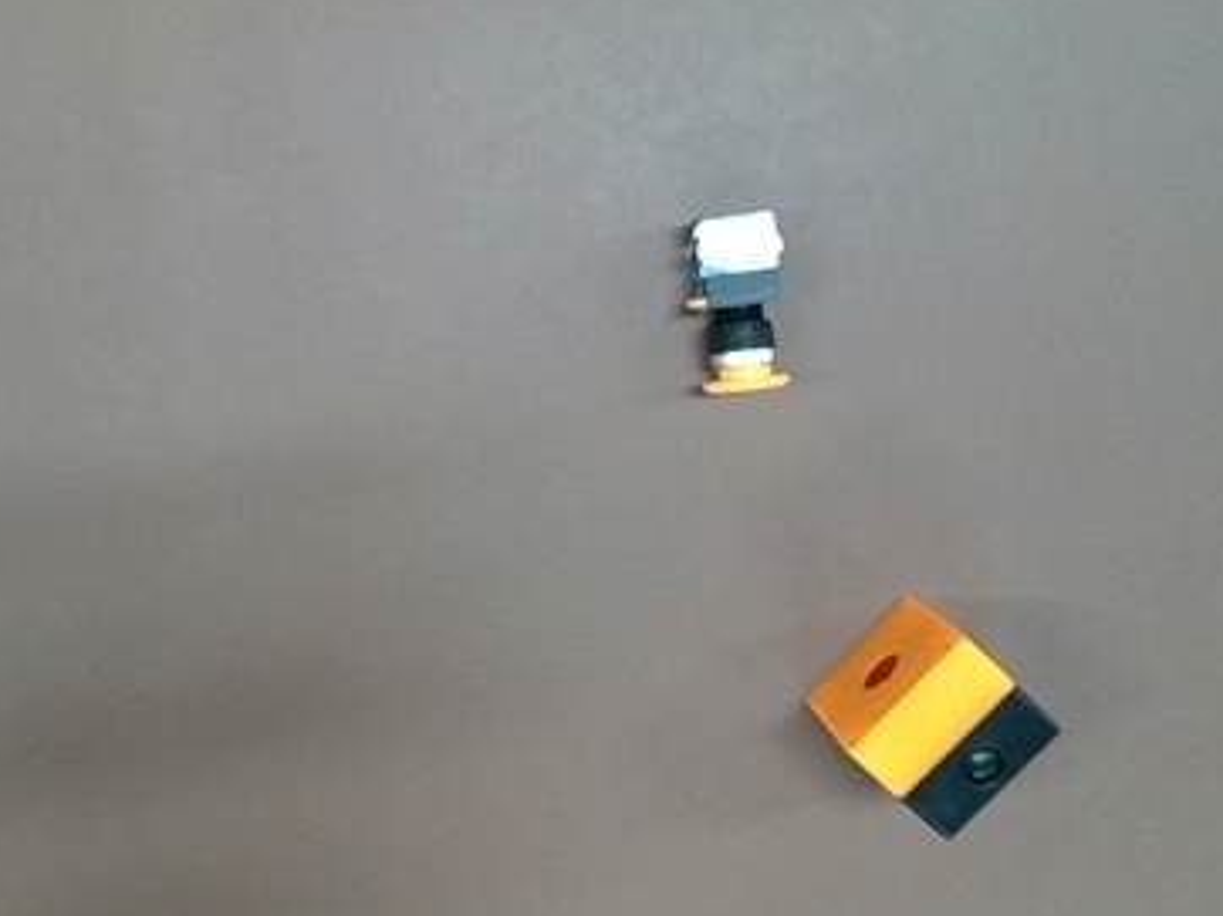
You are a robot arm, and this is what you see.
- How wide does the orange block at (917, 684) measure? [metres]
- Roughly 0.071 metres.
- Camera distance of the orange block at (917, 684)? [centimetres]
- Roughly 56.6 centimetres.
